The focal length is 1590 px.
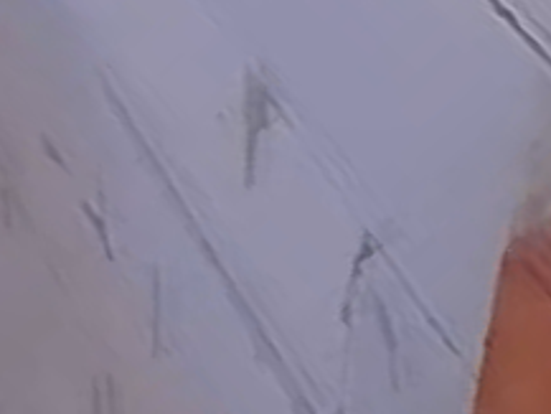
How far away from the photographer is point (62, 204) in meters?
1.562

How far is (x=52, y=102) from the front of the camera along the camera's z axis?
154.7 cm

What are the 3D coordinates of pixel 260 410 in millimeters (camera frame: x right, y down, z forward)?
(-12, 150, 1187)

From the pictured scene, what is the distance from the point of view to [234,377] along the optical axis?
119.1cm

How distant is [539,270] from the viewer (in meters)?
0.607

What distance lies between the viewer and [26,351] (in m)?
2.128

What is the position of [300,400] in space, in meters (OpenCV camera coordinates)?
(0.015, 0.115, 0.957)

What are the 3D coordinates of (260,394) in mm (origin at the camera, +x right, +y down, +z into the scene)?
(-11, 136, 1158)

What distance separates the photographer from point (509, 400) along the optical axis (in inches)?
26.35

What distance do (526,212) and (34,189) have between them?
1.039m

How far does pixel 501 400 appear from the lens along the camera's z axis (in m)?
0.674

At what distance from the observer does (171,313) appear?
4.118ft

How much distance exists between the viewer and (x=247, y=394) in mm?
1197
